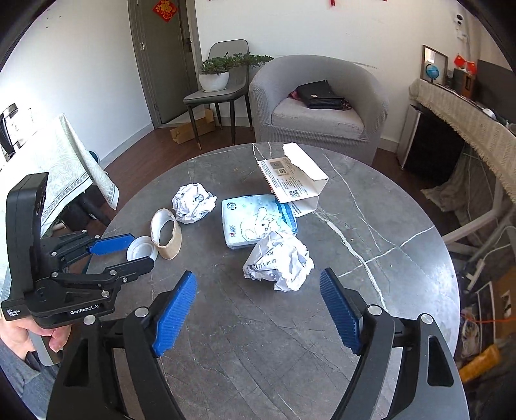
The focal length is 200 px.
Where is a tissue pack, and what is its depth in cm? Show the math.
Location: (250, 217)
Opposite edges: (222, 226), (292, 211)
Apparent size = √((292 − 222)² + (226 − 211)²) = 72 px
Actual size ≈ 7.5 cm
Distance from the camera = focal length × actual size ÷ apparent size = 200 × 7.5 ÷ 72 = 20.8 cm
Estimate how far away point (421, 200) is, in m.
0.94
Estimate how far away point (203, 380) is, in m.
0.12
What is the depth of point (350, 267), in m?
0.18
